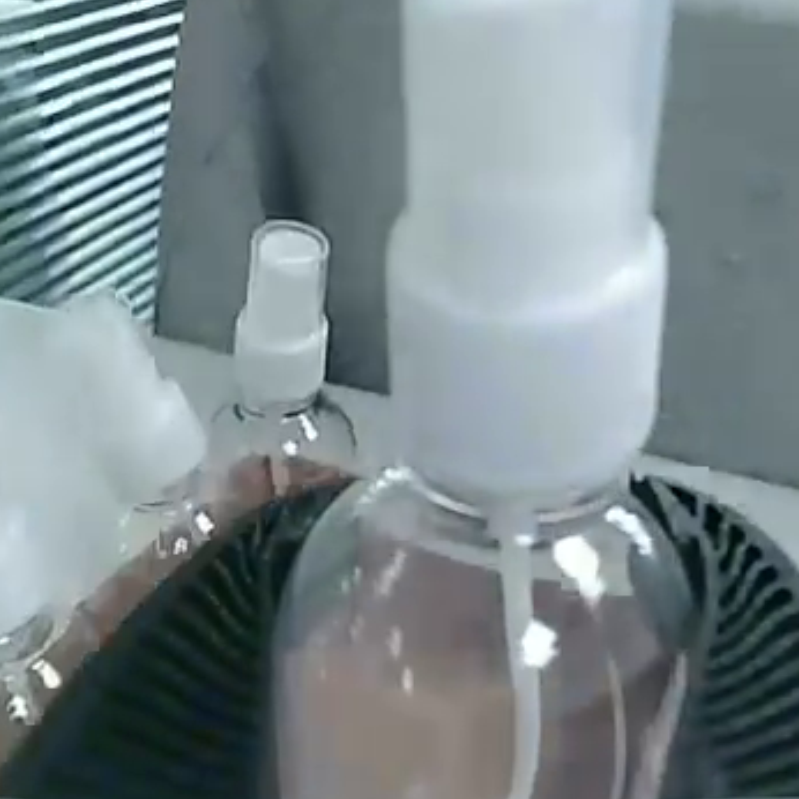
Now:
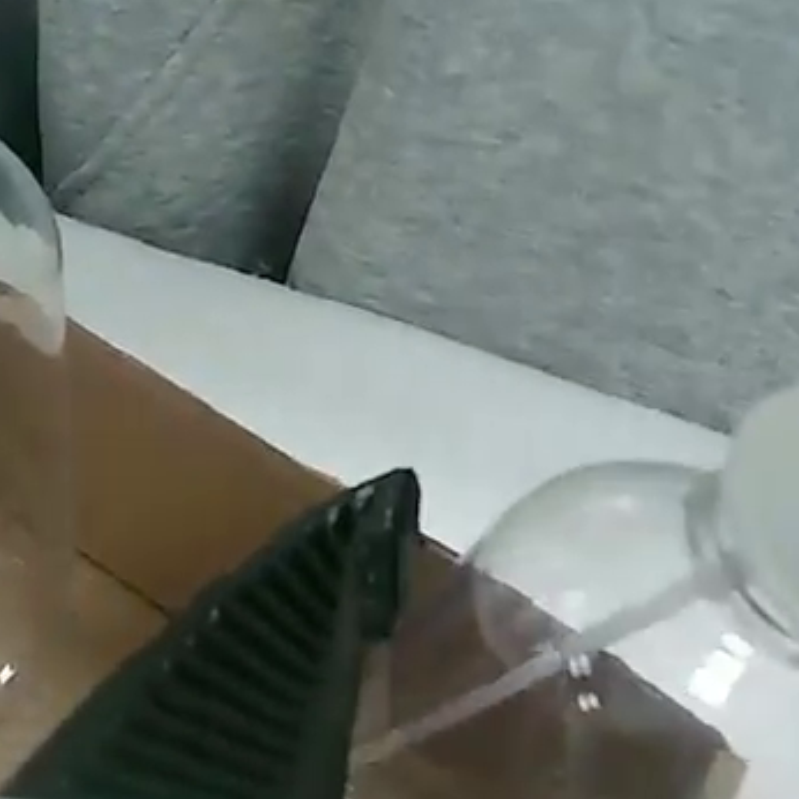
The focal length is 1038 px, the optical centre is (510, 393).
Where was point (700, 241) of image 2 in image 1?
[770, 371]
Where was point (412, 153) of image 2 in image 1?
hidden
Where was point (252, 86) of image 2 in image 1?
hidden
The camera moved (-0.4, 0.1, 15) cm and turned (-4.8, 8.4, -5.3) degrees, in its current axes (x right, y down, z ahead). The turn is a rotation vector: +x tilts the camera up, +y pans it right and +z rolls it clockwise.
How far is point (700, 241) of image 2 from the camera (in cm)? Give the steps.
Same point in image 1: (770, 371)
Lens distortion: small
Without the rotation = (770, 371) rotated by (4.8, -8.4, 5.3) degrees = (619, 302)
Shift in x = 619 - 700 = -81 px
Pixels from centre = 619 - 510 = 109 px
Depth = (focal length × move right - pixels from centre × move ahead) / shift = (1038 × (-0.4) - 109 × 15) / (-81) = (-415.2 - 1635) / (-81) = -2050.2 / (-81) = 25.3 cm
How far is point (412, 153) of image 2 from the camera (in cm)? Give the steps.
Same point in image 1: hidden, so can't triangulate
Depth by eye ≈ 25.2 cm
